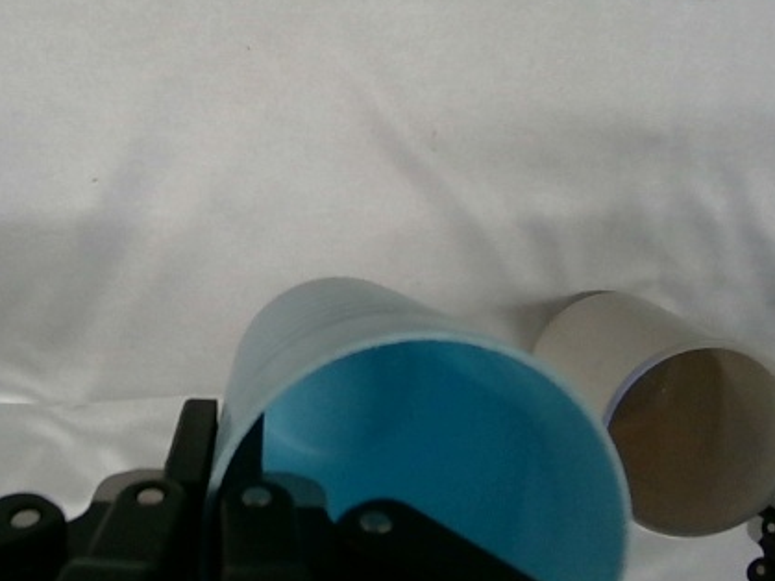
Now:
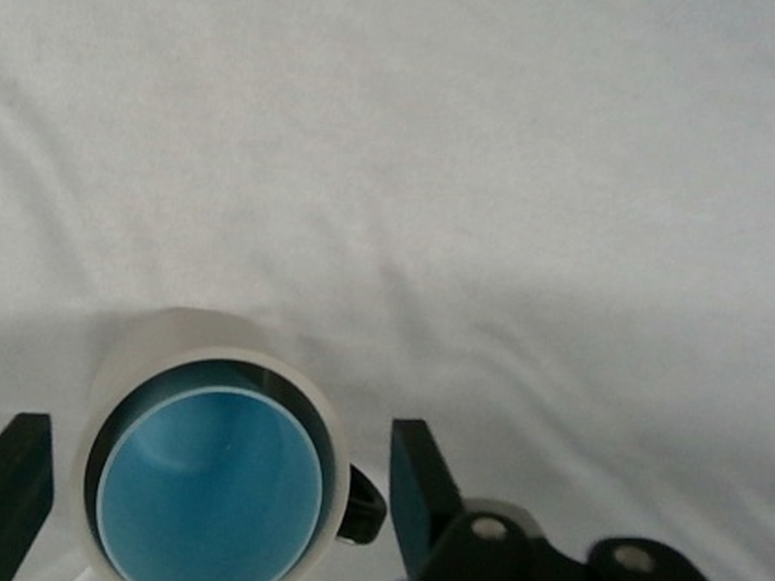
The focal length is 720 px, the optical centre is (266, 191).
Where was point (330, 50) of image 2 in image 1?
[689, 56]
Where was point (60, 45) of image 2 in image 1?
[466, 95]
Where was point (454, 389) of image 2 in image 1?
out of view
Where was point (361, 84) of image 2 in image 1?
[718, 79]
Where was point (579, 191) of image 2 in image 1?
out of view
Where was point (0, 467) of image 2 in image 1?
on the gripper
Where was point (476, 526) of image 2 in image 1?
on the gripper
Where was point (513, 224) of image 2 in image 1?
out of view
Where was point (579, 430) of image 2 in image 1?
out of view
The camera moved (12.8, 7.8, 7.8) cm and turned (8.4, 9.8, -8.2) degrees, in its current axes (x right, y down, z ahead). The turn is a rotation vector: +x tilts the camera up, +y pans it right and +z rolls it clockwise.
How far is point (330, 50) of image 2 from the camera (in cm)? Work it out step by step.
Same point in image 1: (689, 56)
Lens distortion: small
Corrected for the turn = (689, 56) rotated by (-8.4, -9.8, 8.2) degrees = (540, 217)
Parallax in x = 540 − 330 = 210 px
Pixels from centre = 540 − 266 = 274 px
Depth = (focal length × move right − pixels from centre × move ahead) ÷ parallax = (720 × 12.8 − 274 × 7.8) ÷ 210 = (9216 − 2137.2) ÷ 210 = 7078.8 ÷ 210 = 33.7 cm
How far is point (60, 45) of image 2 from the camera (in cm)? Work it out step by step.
Same point in image 1: (466, 95)
Lens distortion: small
Corrected for the turn = (466, 95) rotated by (-8.4, -9.8, 8.2) degrees = (341, 222)
Parallax in x = 341 − 60 = 281 px
Pixels from centre = 341 − 266 = 75 px
Depth = (focal length × move right − pixels from centre × move ahead) ÷ parallax = (720 × 12.8 − 75 × 7.8) ÷ 281 = (9216 − 585) ÷ 281 = 8631 ÷ 281 = 30.7 cm
